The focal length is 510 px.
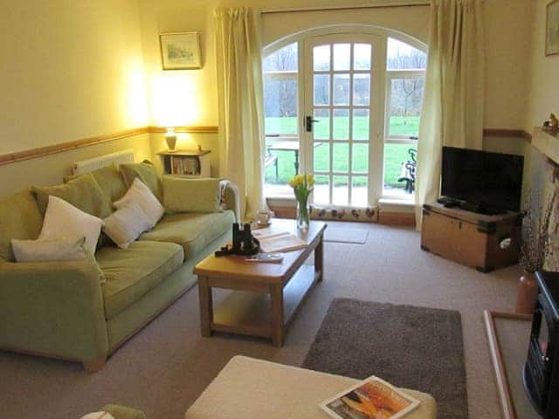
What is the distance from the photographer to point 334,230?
16.4 ft

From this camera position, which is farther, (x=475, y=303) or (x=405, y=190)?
(x=405, y=190)

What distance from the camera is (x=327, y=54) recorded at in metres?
5.13

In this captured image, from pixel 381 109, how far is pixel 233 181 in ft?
5.55

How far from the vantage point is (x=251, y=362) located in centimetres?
204

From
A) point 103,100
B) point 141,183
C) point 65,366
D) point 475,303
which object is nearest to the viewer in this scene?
point 65,366

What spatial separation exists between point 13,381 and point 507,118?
14.3 ft

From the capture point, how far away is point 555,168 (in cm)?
319

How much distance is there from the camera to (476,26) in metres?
4.48

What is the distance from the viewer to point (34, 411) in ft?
7.82

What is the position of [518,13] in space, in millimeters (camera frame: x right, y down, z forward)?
(2083, -1710, 4422)

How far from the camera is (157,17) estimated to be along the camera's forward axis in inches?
210

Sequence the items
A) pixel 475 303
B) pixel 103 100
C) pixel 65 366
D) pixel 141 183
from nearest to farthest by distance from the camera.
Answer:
pixel 65 366
pixel 475 303
pixel 141 183
pixel 103 100

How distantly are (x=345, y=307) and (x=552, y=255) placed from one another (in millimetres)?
1311

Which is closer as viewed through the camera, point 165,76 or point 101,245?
point 101,245

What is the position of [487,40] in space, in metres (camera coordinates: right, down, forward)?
(1.87, -1.51, 4.54)

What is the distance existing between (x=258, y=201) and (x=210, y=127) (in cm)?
95

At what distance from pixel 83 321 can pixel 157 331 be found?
576 mm

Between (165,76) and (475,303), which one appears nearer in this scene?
(475,303)

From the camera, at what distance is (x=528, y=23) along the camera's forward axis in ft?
14.5

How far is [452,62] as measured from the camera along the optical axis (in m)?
4.57

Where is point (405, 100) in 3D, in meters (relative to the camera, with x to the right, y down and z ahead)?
(1.26, -1.09, 5.07)

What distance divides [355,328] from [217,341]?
818 millimetres
